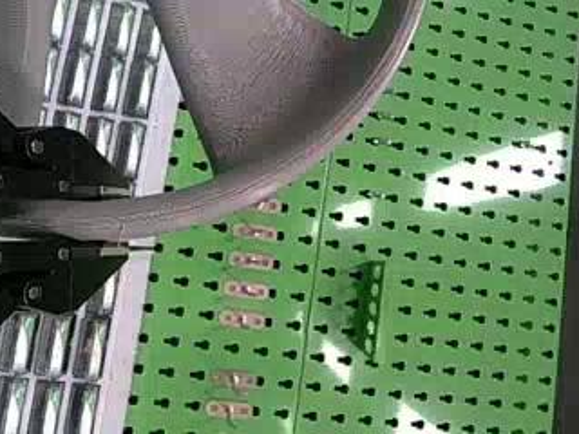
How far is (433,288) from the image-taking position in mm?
729

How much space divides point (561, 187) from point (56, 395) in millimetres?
923

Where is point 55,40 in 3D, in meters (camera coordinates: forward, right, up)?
(0.503, -0.305, 0.230)

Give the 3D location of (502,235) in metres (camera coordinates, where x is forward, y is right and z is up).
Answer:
(0.746, 0.406, -0.036)

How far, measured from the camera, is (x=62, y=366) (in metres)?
0.465

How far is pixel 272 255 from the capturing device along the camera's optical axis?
2.221 feet

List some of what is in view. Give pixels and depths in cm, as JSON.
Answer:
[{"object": "green perforated bracket", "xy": [373, 306], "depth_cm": 64.6}]

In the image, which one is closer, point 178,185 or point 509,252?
point 178,185

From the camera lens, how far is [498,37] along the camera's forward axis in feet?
2.565

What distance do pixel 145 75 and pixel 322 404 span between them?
588 millimetres

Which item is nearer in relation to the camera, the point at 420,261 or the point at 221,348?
the point at 221,348

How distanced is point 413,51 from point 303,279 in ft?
1.579

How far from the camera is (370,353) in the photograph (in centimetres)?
64.1

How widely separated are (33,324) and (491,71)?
2.881 feet

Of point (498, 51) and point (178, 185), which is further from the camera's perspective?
point (498, 51)

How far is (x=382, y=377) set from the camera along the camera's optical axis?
2.257 ft

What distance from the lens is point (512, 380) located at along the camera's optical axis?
0.724 m

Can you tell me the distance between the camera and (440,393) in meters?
0.701
